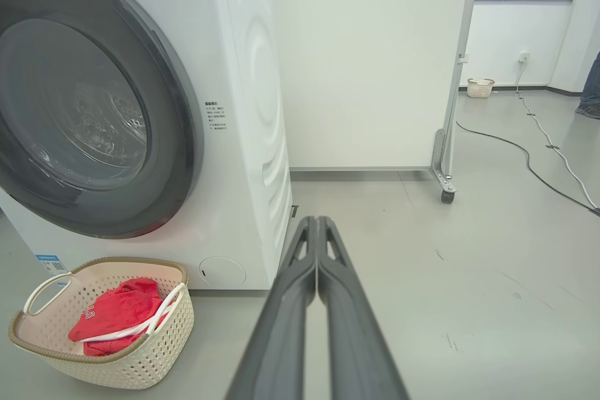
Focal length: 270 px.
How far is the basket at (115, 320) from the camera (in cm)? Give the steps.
Real size: about 31.1 cm
Edges: (21, 311), (191, 329)
Size in pixels = sqrt((191 - 21)^2 + (329 - 311)^2) = 171 px
Distance from the camera = focal length * real size / size in pixels = 270 * 31.1 / 171 = 49.1 cm
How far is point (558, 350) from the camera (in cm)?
50.5
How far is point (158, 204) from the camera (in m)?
0.491
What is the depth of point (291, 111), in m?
1.031
